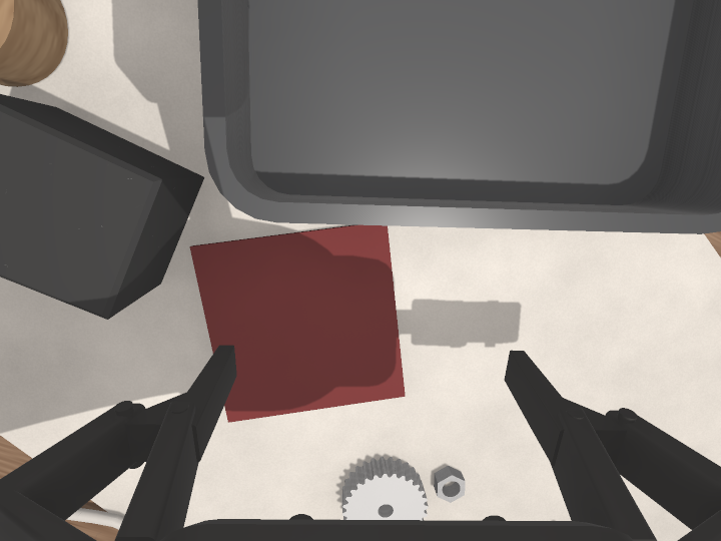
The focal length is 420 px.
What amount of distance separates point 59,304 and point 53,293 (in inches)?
2.17

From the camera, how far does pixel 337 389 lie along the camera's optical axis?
7.16 inches

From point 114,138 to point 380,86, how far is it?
3.72 inches

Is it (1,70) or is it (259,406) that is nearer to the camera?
(1,70)

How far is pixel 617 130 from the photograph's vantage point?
164mm

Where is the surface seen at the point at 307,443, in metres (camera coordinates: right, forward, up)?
(-0.024, 0.189, -0.078)

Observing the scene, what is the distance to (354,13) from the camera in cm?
14.8

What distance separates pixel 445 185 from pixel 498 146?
0.025m

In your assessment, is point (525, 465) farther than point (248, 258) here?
Yes

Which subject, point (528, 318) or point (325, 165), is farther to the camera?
point (528, 318)

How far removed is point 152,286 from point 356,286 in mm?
77

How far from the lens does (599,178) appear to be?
168 mm

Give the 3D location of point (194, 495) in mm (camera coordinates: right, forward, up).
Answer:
(-75, 191, -102)

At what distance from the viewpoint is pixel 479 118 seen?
16.0cm

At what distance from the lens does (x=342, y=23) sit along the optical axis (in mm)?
149

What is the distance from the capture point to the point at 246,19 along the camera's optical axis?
144 millimetres

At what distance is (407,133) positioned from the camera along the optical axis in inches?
6.26
